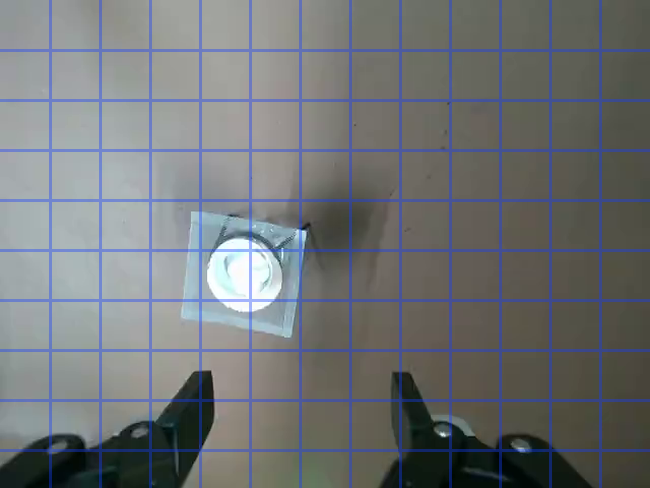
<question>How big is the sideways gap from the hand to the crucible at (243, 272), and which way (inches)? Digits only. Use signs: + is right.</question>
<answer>-3.2</answer>
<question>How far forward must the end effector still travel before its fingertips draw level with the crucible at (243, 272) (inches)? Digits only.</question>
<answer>10.7</answer>
